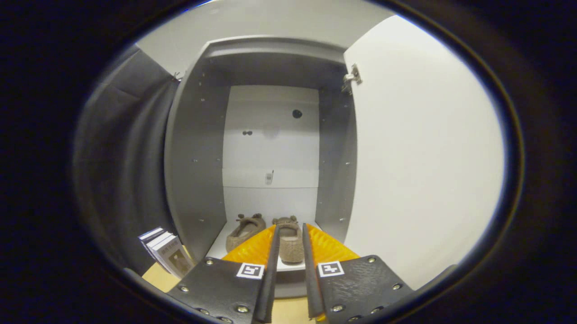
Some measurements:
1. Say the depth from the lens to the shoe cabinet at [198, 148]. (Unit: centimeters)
The camera sees the shoe cabinet at [198, 148] at a depth of 29.3 centimeters.
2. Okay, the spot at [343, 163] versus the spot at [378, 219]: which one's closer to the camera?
Of the two, the spot at [343, 163] and the spot at [378, 219], the one nearest the camera is the spot at [378, 219].
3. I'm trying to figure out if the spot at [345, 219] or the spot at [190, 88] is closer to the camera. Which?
From the camera's viewpoint, the closer of the spot at [345, 219] and the spot at [190, 88] is the spot at [190, 88].
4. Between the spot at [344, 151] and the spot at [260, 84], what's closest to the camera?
Between the spot at [344, 151] and the spot at [260, 84], the one closer to the camera is the spot at [344, 151].
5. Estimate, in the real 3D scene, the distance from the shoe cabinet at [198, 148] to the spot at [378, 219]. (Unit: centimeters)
The real-world distance between the shoe cabinet at [198, 148] and the spot at [378, 219] is approximately 40.5 centimeters.
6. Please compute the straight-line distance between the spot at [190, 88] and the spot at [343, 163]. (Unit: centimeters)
The distance separating the spot at [190, 88] and the spot at [343, 163] is roughly 40.4 centimeters.
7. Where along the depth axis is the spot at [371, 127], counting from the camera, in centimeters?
Along the camera's viewing axis, the spot at [371, 127] is 22.7 centimeters out.
